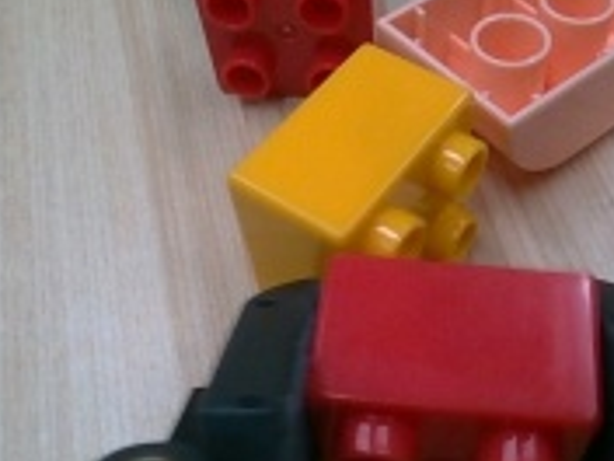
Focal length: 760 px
[INFO] d_depth(the spot at pixel x=68, y=253, the spot at pixel x=399, y=305) (cm): 6
[INFO] d_depth(the spot at pixel x=228, y=246, the spot at pixel x=388, y=364) (cm): 6
[INFO] d_depth(the spot at pixel x=584, y=54, the spot at pixel x=507, y=302) (cm): 5
[INFO] the spot at pixel x=507, y=302 to the spot at pixel x=399, y=305 dist (cm): 1
[INFO] the spot at pixel x=406, y=305 distance from lens (cm): 8
[INFO] distance the spot at pixel x=228, y=246 to the spot at pixel x=388, y=364 (cm): 6
[INFO] the spot at pixel x=406, y=305 → the spot at pixel x=68, y=253 length (cm): 8
